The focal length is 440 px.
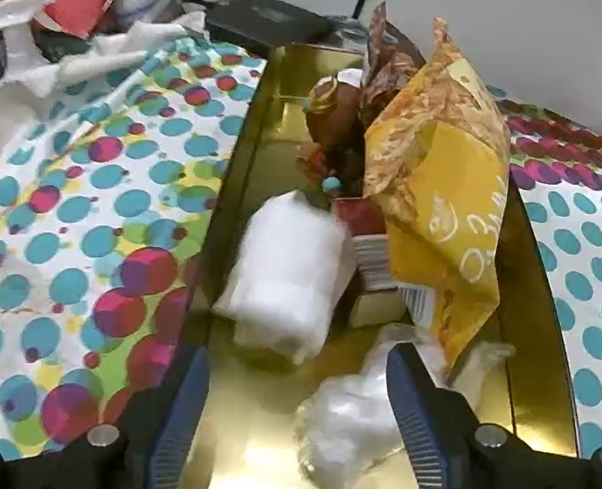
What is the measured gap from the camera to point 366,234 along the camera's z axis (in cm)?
18.7

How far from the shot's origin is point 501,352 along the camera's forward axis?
207 mm

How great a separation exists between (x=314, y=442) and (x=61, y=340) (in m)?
0.136

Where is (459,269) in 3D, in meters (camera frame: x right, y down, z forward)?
(0.051, 0.008, 0.133)

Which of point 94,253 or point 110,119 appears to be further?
point 110,119

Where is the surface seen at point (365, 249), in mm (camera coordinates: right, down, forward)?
(28, 2, 188)

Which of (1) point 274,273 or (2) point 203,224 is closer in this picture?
(1) point 274,273

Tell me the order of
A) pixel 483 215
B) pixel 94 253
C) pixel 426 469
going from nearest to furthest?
1. pixel 426 469
2. pixel 483 215
3. pixel 94 253

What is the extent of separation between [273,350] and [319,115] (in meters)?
0.136

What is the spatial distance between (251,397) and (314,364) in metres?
0.034

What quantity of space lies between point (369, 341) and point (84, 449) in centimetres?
15.9

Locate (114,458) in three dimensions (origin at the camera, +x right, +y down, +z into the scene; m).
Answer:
(-0.035, 0.041, 0.069)

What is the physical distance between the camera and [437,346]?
0.171 meters

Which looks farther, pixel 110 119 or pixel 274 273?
pixel 110 119

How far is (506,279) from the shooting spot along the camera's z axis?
222mm

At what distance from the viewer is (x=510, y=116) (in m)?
0.379

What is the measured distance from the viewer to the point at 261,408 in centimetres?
18.6

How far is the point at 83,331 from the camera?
200 millimetres

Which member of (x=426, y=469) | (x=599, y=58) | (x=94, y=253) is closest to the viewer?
(x=426, y=469)

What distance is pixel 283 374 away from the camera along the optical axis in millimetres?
198

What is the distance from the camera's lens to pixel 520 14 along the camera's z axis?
354 millimetres

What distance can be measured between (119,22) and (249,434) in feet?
1.620

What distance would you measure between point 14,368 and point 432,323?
203 mm
